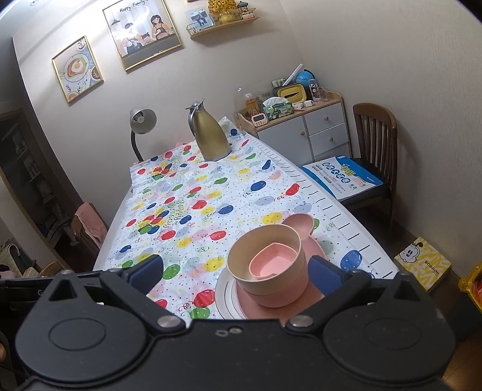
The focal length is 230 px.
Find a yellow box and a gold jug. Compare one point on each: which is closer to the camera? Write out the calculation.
Yellow box: pixel (419, 258), depth ≈ 81.8 cm
Gold jug: pixel (213, 144), depth ≈ 97.4 cm
Comparison: 81.8 < 97.4
Answer: yellow box
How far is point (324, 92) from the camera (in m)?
1.19
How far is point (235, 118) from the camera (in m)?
1.31
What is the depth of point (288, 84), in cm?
125.5
